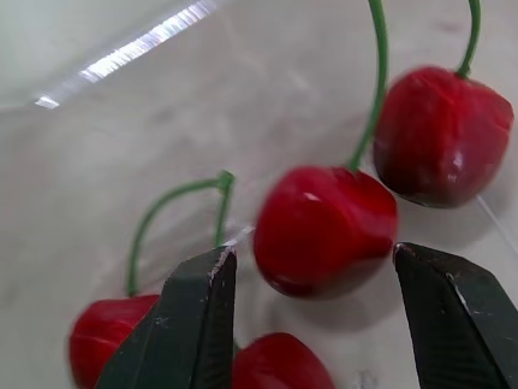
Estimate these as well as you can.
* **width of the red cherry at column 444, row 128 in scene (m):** 0.03
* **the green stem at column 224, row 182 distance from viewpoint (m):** 0.12
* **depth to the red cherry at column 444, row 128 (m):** 0.10
